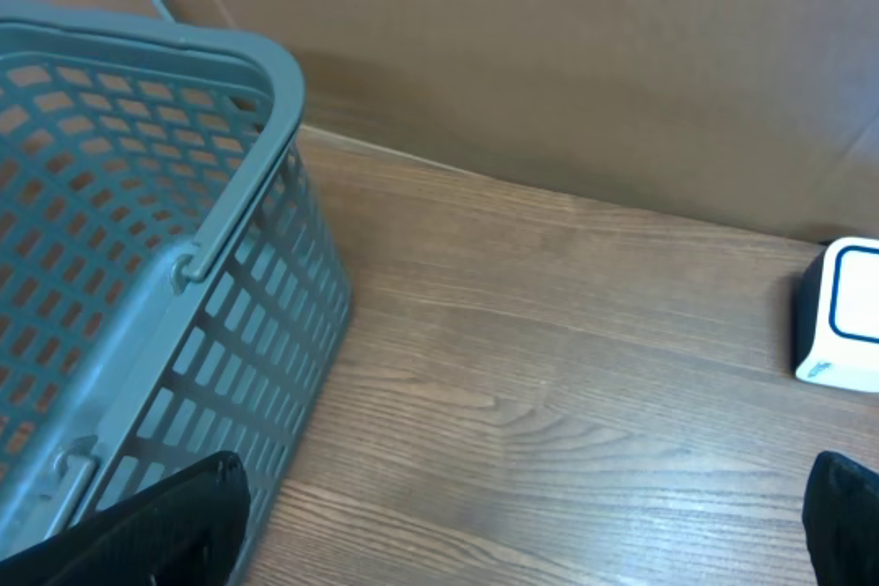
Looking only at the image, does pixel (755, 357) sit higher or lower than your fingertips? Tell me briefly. In the image, pixel (755, 357) appears higher than the fingertips.
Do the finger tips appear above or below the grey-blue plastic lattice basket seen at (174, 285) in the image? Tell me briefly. The finger tips appear below the grey-blue plastic lattice basket seen at (174, 285) in the image.
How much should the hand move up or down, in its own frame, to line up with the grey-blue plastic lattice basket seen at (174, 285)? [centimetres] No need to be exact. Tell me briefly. You'd move 4 cm down.
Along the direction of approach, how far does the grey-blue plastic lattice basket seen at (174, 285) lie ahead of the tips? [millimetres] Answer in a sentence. The gripper's remaining advance to be level with the grey-blue plastic lattice basket seen at (174, 285) is 178 mm.
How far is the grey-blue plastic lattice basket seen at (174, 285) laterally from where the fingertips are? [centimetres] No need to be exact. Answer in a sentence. With respect to the gripper tips, the lateral displacement of the grey-blue plastic lattice basket seen at (174, 285) is 18 cm to the left.
